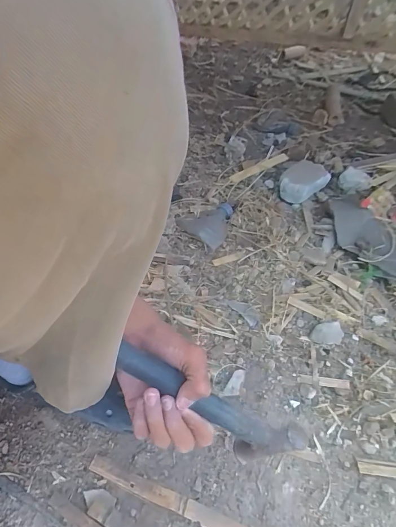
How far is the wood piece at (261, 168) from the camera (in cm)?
85.8
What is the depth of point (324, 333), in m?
0.541
